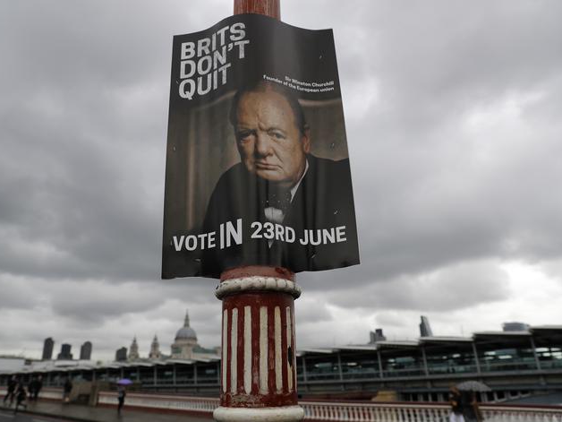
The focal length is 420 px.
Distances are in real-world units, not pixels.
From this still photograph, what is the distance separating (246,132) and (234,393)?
321 cm

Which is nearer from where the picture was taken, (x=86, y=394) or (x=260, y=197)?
(x=260, y=197)

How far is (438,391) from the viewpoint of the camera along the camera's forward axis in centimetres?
3356

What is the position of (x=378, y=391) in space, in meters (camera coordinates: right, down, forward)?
(8.31, 15.26, 35.52)

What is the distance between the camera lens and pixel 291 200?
5215 millimetres

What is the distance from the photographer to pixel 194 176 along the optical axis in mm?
5638

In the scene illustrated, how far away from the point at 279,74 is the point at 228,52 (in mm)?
827

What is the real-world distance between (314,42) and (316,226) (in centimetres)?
297

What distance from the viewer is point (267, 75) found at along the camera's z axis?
18.8 ft

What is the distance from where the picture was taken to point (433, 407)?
46.6ft

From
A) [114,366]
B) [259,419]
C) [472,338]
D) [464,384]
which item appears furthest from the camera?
[114,366]

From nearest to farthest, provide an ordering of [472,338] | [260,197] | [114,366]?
[260,197], [472,338], [114,366]

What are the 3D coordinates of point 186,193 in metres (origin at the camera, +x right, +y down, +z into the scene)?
(-1.26, -0.24, 5.57)

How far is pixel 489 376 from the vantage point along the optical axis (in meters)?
32.1

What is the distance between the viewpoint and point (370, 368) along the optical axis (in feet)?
132

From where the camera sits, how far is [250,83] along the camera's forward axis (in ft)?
18.7

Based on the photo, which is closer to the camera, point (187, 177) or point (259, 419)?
point (259, 419)

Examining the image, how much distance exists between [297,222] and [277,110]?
1.61 m

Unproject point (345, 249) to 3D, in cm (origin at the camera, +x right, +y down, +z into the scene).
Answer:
(80, 47, 514)

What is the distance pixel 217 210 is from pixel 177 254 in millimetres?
741

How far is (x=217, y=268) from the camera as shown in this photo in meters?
5.03

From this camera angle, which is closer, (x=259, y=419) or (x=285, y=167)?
(x=259, y=419)

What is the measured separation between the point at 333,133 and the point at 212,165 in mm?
1760
